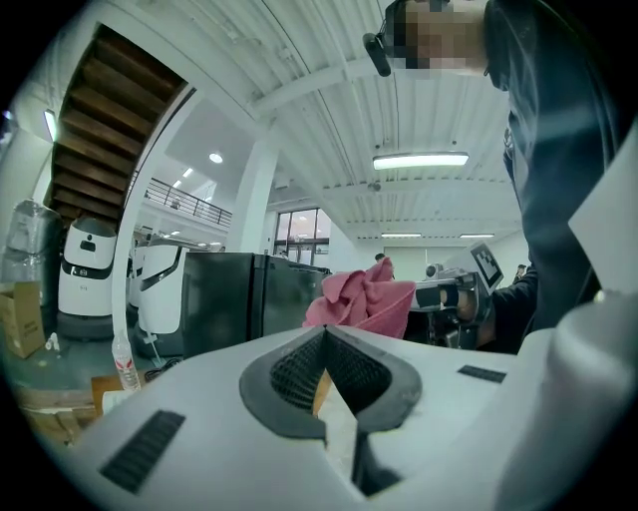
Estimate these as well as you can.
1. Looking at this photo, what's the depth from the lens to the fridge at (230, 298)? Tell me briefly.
That's 30 centimeters.
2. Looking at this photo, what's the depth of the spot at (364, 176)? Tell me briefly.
That's 239 centimeters.
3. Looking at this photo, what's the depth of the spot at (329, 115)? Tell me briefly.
That's 136 centimeters.
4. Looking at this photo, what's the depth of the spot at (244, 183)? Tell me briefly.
That's 135 centimeters.
